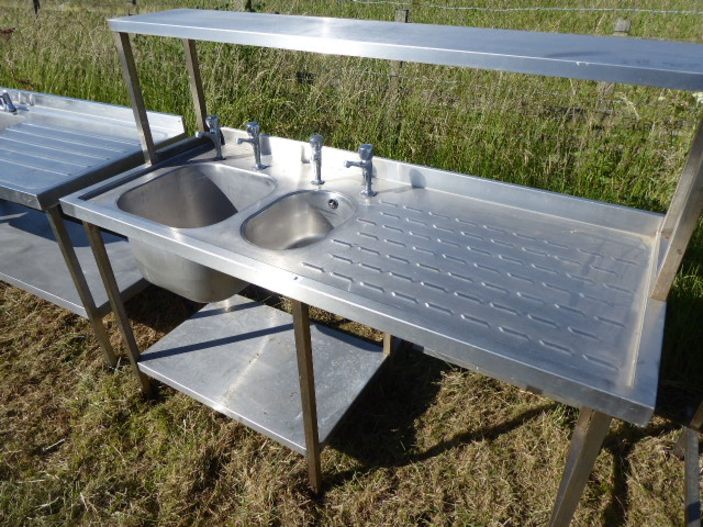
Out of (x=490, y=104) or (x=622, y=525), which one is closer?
(x=622, y=525)

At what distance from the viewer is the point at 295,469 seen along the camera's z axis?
6.65 feet

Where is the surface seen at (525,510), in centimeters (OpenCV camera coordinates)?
(65, 93, 188)

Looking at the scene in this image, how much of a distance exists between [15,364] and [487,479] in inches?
91.3

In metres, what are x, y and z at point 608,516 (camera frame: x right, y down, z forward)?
(0.95, 0.93, 1.85)

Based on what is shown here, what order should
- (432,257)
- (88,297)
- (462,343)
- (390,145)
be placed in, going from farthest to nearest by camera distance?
1. (390,145)
2. (88,297)
3. (432,257)
4. (462,343)

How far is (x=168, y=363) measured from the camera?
2.21m

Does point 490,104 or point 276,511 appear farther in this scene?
point 490,104

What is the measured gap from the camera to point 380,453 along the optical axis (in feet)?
6.91

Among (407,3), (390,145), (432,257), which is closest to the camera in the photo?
(432,257)

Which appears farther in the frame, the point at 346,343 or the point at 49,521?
the point at 346,343

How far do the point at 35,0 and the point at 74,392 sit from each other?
7.14 meters

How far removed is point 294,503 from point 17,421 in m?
1.33

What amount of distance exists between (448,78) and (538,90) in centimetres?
71

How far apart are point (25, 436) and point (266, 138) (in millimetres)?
1660

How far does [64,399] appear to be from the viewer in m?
2.34

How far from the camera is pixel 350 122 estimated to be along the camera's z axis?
3520 millimetres

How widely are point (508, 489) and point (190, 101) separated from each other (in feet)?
11.7

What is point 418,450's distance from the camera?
2109 mm

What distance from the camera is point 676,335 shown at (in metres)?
2.32

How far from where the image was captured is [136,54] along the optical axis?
442cm

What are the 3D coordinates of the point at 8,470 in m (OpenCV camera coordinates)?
(-1.39, 0.84, 2.04)

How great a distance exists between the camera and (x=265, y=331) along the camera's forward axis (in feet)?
8.04
